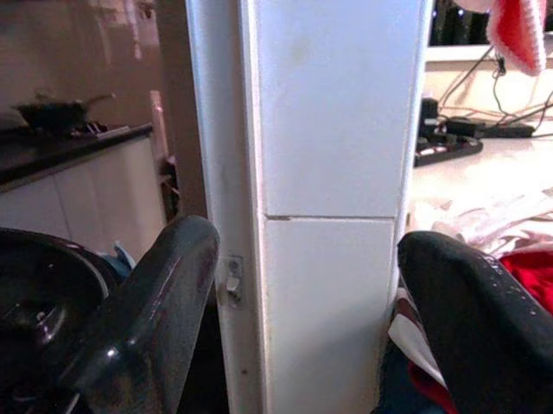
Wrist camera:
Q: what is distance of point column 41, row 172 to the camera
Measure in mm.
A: Approximately 837mm.
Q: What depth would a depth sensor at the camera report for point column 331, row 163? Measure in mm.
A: Approximately 312mm.
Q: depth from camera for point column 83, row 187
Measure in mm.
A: Approximately 940mm.
